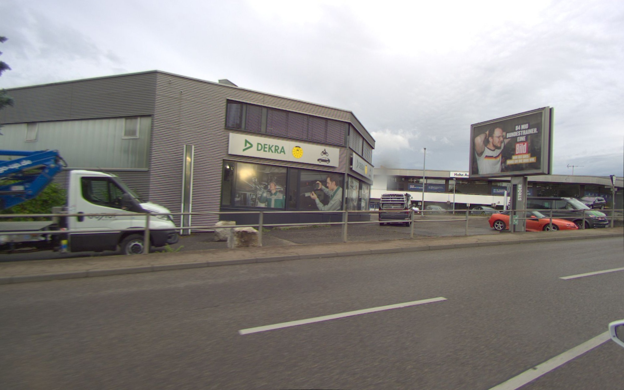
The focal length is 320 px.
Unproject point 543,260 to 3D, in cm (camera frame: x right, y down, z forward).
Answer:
(542, 142, 757)

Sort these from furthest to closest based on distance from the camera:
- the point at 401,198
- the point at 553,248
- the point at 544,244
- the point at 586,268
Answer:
1. the point at 401,198
2. the point at 544,244
3. the point at 553,248
4. the point at 586,268

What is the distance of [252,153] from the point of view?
1607 centimetres

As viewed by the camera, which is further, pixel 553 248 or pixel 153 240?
pixel 553 248

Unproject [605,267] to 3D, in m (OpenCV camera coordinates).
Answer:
(6.28, 1.45, 6.91)

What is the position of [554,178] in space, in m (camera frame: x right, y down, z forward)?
(33.60, -2.52, 44.76)

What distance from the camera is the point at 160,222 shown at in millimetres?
8339

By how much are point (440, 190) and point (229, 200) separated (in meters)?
36.9

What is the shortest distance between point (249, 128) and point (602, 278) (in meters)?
14.3

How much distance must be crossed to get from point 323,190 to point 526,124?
10.2 metres

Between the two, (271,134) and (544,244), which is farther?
(271,134)

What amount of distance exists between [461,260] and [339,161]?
11563 millimetres

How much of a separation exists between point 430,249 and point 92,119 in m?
16.7

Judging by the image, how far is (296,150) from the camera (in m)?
17.1

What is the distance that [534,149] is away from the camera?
46.9 feet

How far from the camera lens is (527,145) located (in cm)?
1449

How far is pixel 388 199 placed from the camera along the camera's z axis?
19389mm

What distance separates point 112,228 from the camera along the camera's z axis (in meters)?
6.68

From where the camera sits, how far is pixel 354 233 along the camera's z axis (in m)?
13.9

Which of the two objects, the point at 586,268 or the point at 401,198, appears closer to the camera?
the point at 586,268

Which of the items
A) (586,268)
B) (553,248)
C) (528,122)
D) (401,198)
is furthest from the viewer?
(401,198)

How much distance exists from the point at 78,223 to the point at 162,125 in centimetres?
807

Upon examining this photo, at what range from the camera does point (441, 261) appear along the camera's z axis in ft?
23.7
